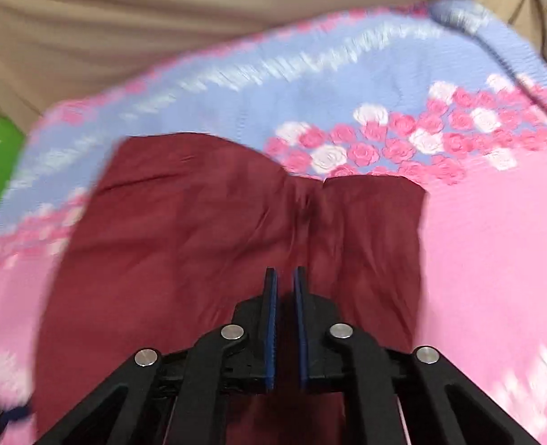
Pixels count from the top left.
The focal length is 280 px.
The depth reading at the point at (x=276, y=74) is 0.366 metres.
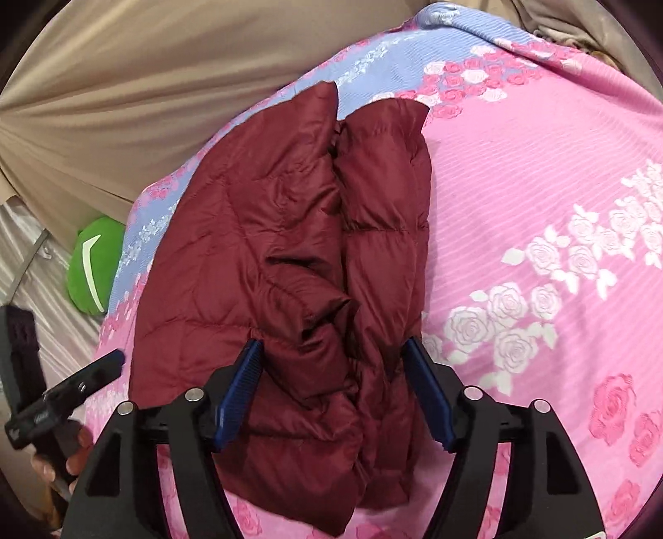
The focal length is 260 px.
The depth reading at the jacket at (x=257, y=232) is 0.141 metres.
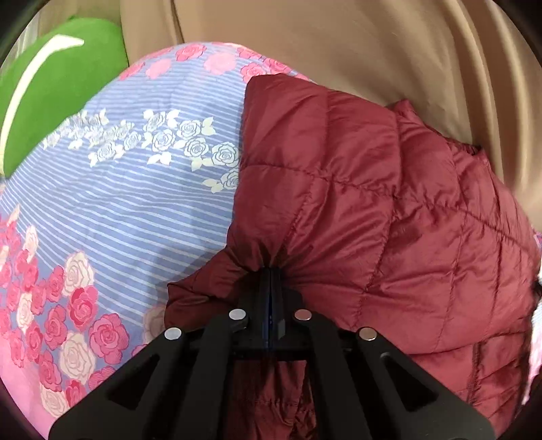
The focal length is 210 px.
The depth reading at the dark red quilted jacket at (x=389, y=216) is 0.118 metres.
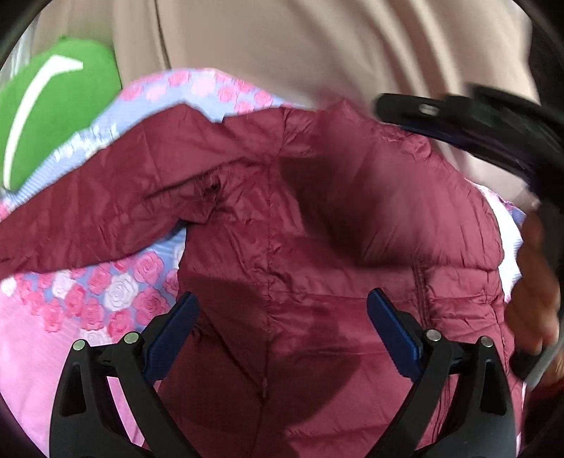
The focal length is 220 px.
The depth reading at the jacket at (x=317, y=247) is 0.196 metres.
